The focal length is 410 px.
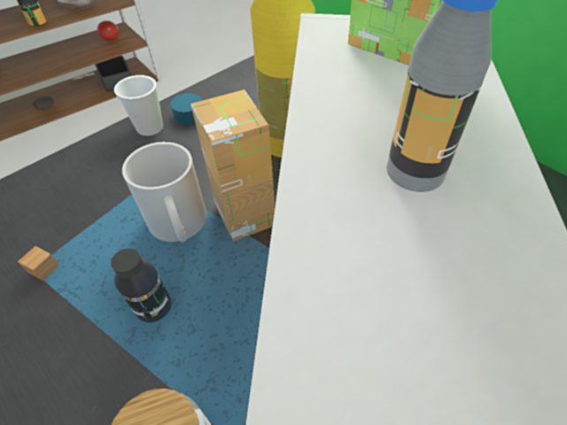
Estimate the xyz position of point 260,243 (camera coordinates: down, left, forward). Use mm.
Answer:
(45, 32, 591)

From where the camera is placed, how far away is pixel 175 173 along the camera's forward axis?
0.61 m

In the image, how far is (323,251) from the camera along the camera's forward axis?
0.902 ft

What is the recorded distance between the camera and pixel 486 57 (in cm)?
22.8

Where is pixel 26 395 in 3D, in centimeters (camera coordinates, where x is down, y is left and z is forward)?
(20.3, 28.5, 47.3)

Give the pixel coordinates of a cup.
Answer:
[142, 105]

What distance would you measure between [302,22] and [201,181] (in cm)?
30.3

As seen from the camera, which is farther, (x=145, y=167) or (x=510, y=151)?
(x=145, y=167)

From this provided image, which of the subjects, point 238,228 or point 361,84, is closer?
point 361,84

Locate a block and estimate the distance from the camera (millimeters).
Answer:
(39, 263), 550 millimeters

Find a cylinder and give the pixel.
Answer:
(184, 108)

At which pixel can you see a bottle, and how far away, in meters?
[140,285], 0.461 meters

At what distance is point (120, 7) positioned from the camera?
5.375 ft

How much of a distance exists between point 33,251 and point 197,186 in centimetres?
22.9

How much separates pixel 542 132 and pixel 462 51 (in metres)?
0.56

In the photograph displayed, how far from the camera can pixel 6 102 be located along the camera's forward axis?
1836mm

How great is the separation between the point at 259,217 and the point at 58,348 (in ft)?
0.95

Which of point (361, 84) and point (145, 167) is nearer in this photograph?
point (361, 84)

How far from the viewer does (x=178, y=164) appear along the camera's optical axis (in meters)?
0.59

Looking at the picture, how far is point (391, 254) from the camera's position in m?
0.27

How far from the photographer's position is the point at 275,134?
670mm
